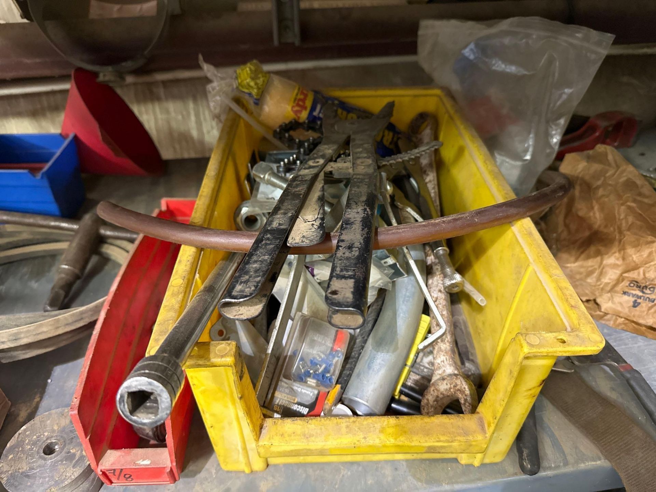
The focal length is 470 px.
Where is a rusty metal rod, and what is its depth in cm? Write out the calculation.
Pixel: (330, 240)
Edges: (107, 220), (566, 194)
Apparent size = √((566 − 107)² + (220 − 194)²) = 460 px
Physical size ≈ 33.7 cm
Distance from the camera = focal length × physical size / apparent size = 470 × 33.7 / 460 = 34.4 cm
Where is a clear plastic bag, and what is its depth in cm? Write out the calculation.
Pixel: (514, 82)
Edges: (427, 19), (566, 122)
Apparent size = √((566 − 427)² + (122 − 19)²) = 173 px
Physical size ≈ 19.9 cm
Distance from the camera = focal length × physical size / apparent size = 470 × 19.9 / 173 = 54.1 cm
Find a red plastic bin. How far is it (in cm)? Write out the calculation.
Pixel: (119, 362)
Edges: (117, 484), (163, 199)
Apparent size = √((163 − 117)² + (484 − 199)²) = 289 px
Physical size ≈ 22.7 cm
Distance from the camera = focal length × physical size / apparent size = 470 × 22.7 / 289 = 36.9 cm
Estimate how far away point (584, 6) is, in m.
0.634
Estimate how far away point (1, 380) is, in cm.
43.8
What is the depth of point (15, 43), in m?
0.608
